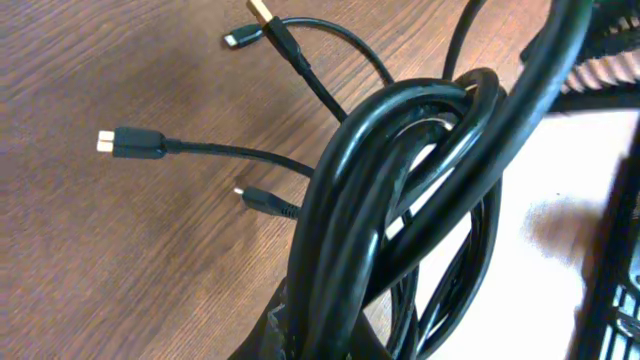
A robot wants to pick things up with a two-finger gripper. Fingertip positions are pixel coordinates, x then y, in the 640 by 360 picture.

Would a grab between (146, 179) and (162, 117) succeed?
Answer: Yes

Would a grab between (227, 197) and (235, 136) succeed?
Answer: No

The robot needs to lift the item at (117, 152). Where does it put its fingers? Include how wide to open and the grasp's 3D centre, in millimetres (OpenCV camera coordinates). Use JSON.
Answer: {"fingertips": [[148, 178], [153, 110]], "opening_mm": 52, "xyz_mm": [-123, -27, 233]}

